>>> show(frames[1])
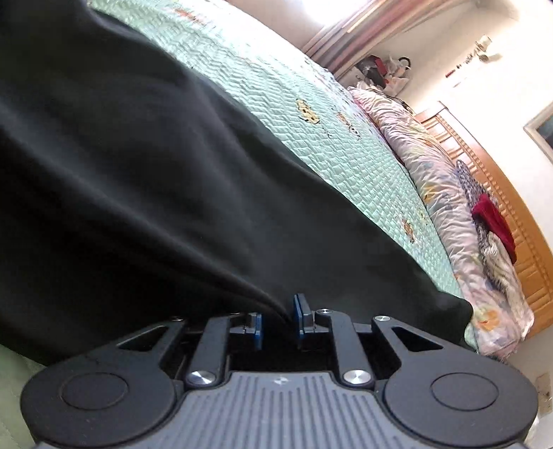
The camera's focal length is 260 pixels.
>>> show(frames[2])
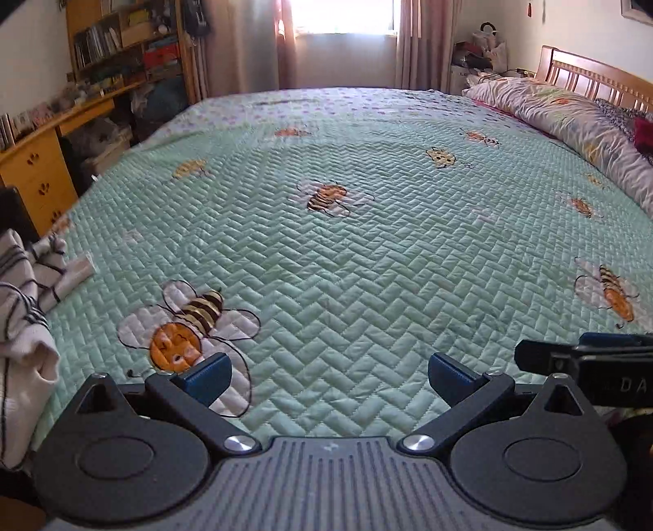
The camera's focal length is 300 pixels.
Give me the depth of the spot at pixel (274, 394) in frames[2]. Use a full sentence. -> The distance from the camera to the spot at pixel (274, 394) in frames[2] is 0.24 metres.
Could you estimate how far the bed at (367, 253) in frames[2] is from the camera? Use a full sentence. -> The depth of the bed at (367, 253) in frames[2] is 0.38 metres.
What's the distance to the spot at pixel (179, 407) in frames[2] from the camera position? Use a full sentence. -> The camera is separated from the spot at pixel (179, 407) in frames[2] by 0.07 metres.
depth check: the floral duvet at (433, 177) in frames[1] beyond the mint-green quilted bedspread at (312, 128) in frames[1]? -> Yes
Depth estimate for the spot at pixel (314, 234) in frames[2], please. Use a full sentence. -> The distance from the camera to the spot at pixel (314, 234) in frames[2] comes out to 0.41 metres.
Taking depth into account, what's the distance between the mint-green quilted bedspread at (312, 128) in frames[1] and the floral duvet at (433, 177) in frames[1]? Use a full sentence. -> The 3D distance between the mint-green quilted bedspread at (312, 128) in frames[1] and the floral duvet at (433, 177) in frames[1] comes to 0.80 metres.
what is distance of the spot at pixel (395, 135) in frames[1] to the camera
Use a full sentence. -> From where the picture was taken, the spot at pixel (395, 135) in frames[1] is about 1.26 metres away.
